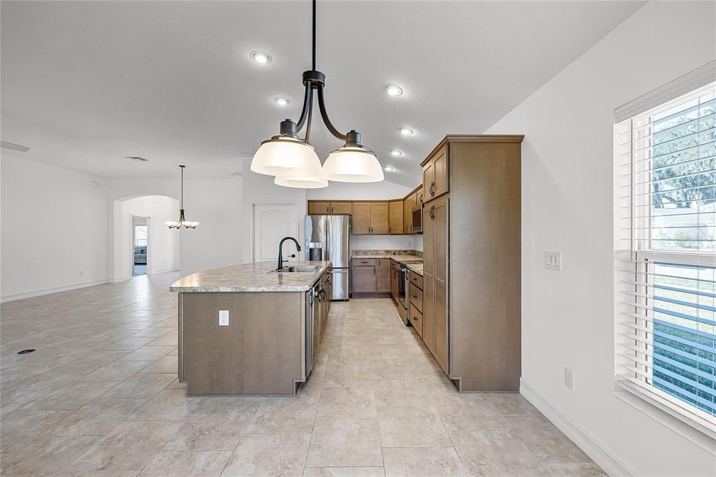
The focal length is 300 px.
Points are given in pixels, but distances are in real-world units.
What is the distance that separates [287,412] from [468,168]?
234 cm

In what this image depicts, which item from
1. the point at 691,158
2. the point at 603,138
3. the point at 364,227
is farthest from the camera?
the point at 364,227

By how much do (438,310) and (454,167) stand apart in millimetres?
1304

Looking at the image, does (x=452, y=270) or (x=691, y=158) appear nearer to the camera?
(x=691, y=158)

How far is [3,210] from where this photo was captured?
5609 mm

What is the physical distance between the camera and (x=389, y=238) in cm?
718

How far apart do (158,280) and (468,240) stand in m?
9.18

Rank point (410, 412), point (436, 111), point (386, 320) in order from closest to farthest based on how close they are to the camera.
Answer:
point (410, 412) → point (436, 111) → point (386, 320)

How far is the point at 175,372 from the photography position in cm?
291

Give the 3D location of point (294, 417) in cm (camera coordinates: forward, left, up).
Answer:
(216, 45, -127)

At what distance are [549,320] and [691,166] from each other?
4.01ft

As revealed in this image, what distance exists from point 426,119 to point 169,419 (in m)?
3.53

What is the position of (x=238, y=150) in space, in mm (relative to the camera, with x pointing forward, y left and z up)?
(5297, 2086, 1539)

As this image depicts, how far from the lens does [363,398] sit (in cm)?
242

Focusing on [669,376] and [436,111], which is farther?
[436,111]

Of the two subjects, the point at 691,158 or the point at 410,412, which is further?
the point at 410,412

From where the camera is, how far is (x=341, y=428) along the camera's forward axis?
203 centimetres

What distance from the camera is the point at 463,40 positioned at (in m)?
2.04

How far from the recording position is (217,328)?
2.43 m

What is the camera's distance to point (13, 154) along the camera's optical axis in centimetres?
569

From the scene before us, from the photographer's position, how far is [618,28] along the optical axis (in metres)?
1.60

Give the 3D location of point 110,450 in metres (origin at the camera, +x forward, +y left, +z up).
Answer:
(1.82, 1.48, -1.27)

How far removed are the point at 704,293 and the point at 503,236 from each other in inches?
51.2
